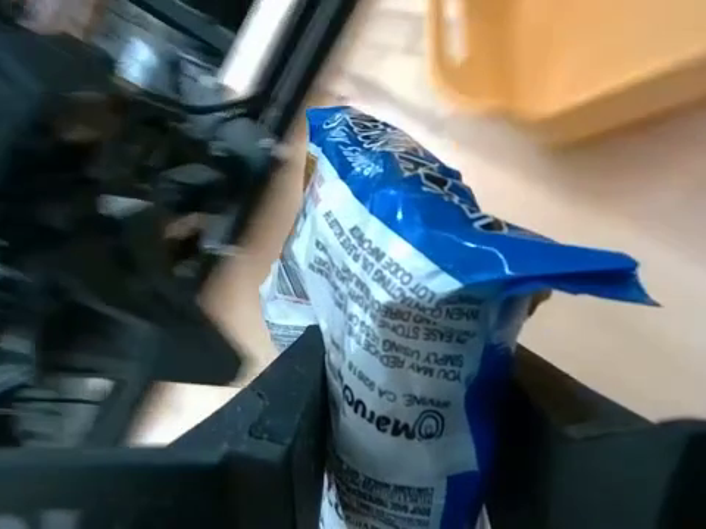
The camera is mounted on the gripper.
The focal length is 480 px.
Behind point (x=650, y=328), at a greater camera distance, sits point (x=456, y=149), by 0.098 m.
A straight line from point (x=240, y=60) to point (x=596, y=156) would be 0.435 m long.
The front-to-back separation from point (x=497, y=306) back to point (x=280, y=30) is 0.404 m.
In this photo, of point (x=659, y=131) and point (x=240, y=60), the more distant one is point (x=240, y=60).
